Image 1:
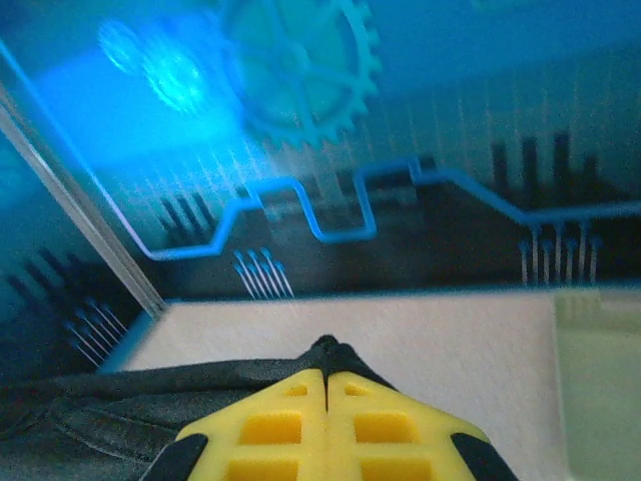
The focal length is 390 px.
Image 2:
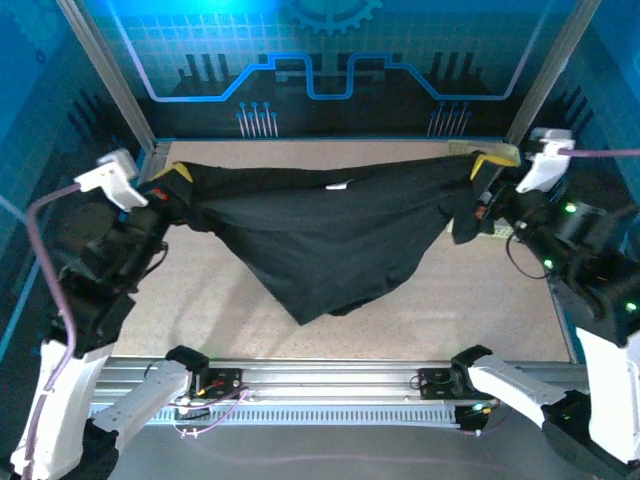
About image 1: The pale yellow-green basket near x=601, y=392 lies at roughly 54.5 centimetres from the camera.
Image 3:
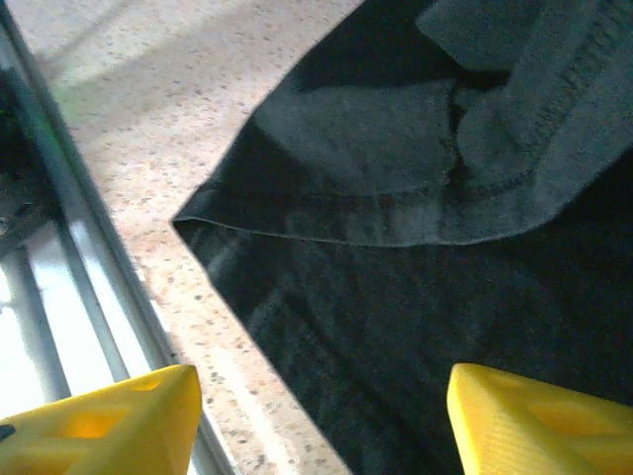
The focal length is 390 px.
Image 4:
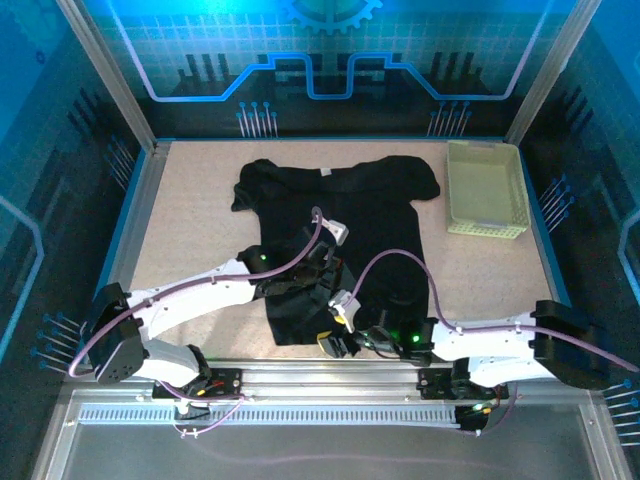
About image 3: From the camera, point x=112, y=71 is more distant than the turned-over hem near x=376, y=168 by 10.9 centimetres.
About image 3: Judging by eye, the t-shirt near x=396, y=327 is 15.3 centimetres from the camera.
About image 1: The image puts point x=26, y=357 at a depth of 79.5 centimetres.
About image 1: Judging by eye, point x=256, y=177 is 76.0 centimetres from the camera.
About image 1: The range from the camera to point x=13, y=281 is 78.8 centimetres.
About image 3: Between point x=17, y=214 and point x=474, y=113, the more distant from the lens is point x=17, y=214.
